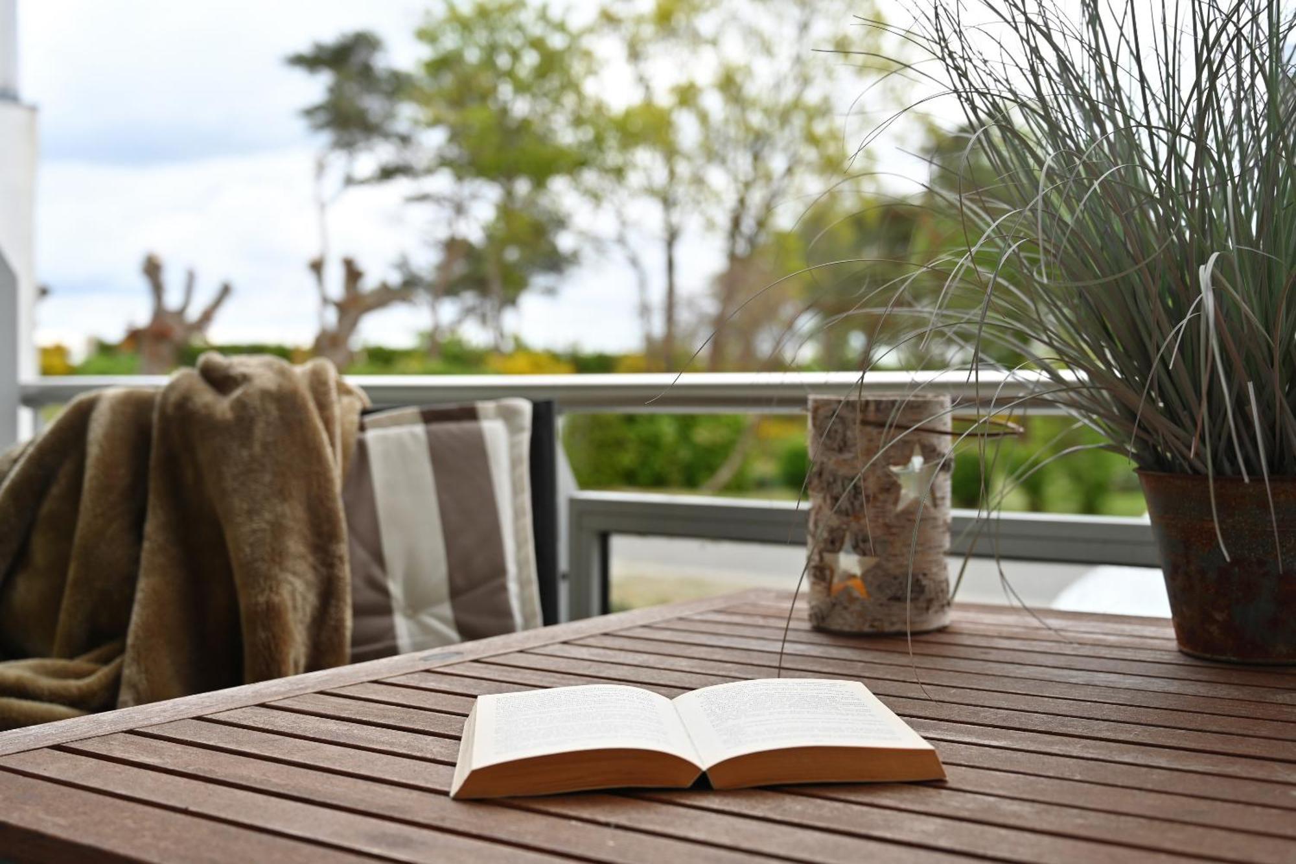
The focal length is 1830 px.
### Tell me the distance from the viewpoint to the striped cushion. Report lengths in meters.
1.73 m.

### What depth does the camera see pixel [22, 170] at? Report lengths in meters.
2.39 m.

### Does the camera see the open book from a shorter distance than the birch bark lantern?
Yes.

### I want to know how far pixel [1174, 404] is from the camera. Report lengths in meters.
1.20 m.

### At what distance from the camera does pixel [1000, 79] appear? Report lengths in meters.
1.23 m.

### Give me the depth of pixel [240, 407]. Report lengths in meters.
1.60 m.

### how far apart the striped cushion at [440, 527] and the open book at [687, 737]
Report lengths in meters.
0.74 m.

